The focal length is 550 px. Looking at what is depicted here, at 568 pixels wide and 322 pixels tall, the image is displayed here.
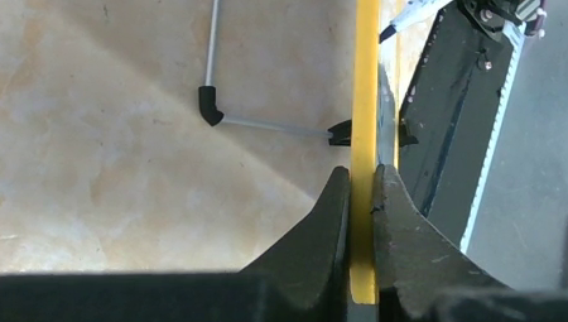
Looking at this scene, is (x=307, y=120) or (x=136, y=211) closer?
(x=136, y=211)

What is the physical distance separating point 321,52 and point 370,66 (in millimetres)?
278

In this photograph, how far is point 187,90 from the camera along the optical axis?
0.348 metres

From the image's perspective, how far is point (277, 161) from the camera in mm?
384

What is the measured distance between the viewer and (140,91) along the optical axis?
0.331m

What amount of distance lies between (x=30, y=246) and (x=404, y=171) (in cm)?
28.2

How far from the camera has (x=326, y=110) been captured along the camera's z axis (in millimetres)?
414

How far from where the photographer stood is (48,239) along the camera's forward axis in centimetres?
30.0

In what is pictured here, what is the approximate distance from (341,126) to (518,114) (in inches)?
10.37

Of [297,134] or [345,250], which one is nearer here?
[345,250]

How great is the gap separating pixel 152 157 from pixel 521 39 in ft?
1.495

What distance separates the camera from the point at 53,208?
30.2cm

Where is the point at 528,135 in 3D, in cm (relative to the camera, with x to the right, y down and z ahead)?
(27.3, -2.7, 58.0)

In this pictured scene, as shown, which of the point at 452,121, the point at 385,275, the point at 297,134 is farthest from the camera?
the point at 452,121

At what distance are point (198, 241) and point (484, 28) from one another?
0.370 meters

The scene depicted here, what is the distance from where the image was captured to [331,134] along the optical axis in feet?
1.358

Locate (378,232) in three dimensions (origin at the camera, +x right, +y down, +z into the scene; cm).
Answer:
(1.7, 1.3, 9.9)

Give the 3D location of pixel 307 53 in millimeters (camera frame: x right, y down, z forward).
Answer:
(18, -80, 406)

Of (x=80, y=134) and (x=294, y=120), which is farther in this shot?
(x=294, y=120)

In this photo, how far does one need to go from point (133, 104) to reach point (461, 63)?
329 mm

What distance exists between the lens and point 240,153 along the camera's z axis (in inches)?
14.47

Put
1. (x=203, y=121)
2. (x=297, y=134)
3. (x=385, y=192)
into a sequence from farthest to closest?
(x=297, y=134)
(x=203, y=121)
(x=385, y=192)

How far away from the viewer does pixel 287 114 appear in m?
0.392
